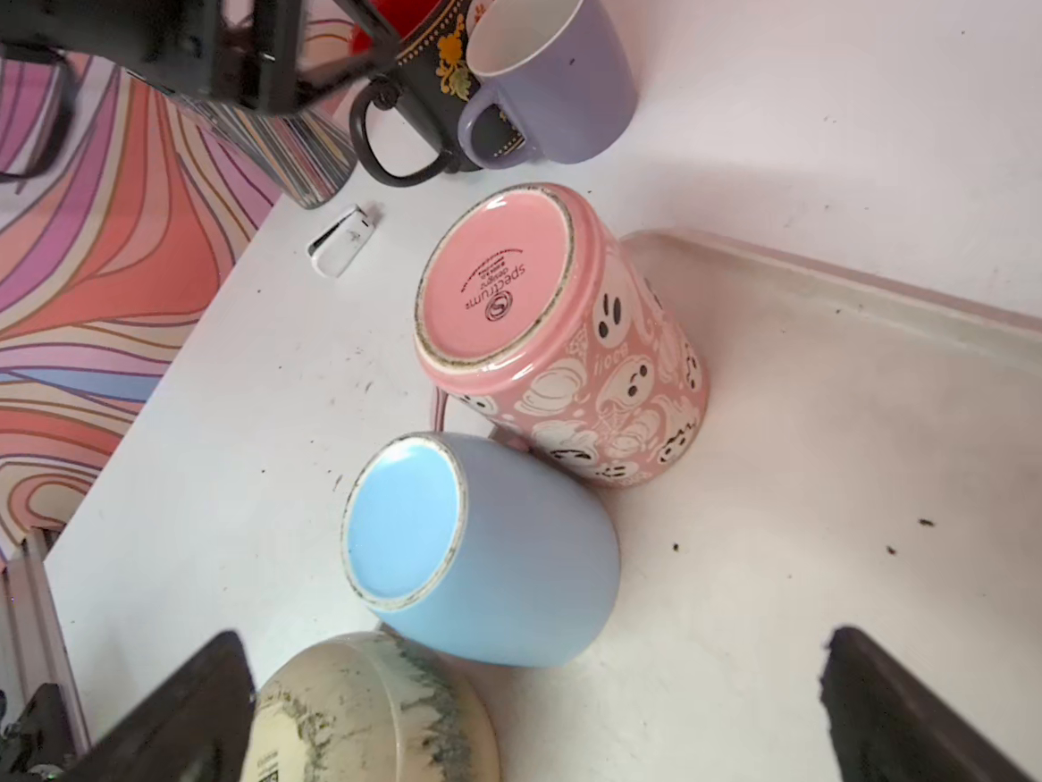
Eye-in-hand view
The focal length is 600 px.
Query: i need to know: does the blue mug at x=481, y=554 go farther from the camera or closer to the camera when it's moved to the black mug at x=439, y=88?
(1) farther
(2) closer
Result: 1
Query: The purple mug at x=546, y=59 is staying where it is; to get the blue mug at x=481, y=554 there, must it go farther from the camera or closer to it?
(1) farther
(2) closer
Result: 1
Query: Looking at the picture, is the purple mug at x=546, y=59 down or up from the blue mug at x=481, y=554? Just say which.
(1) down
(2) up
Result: 2
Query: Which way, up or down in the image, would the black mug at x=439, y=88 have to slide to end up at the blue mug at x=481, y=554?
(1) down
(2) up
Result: 1
